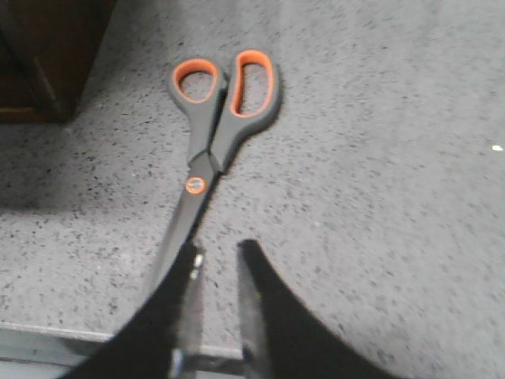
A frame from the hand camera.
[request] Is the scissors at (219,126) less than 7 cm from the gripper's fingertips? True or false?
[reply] False
